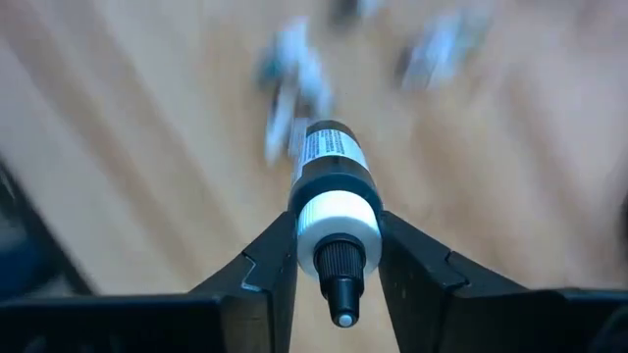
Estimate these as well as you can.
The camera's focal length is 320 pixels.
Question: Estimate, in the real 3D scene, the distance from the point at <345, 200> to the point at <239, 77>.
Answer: approximately 0.192 m

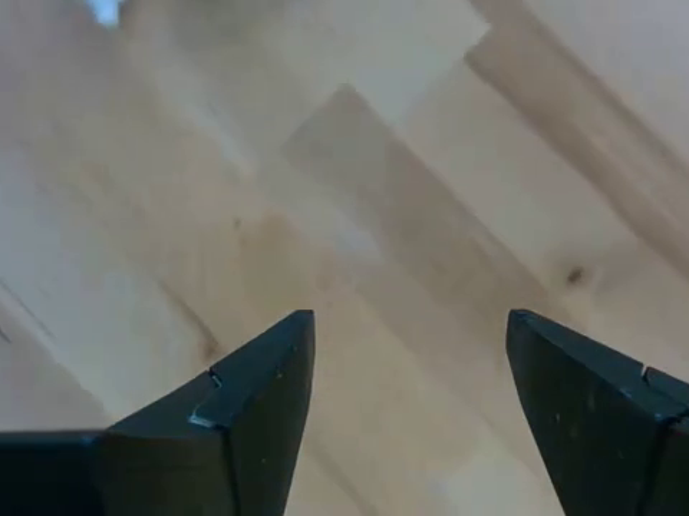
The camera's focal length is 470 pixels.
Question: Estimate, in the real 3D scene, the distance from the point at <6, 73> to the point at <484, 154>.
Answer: approximately 0.158 m

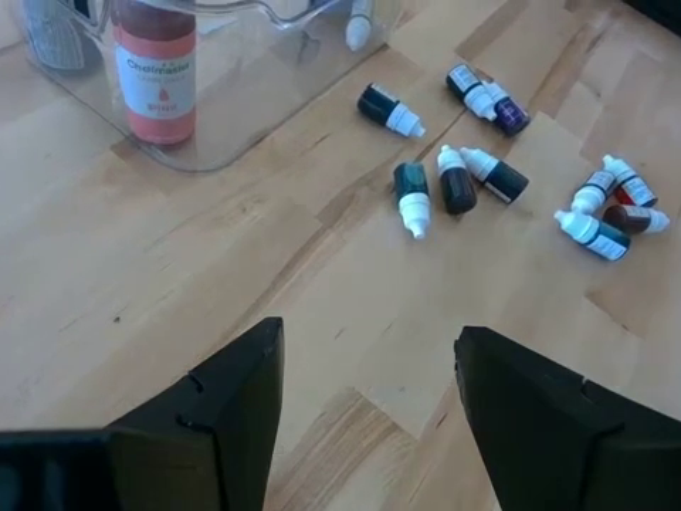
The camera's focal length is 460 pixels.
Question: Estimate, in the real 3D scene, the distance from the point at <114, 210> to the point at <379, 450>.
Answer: approximately 0.173 m

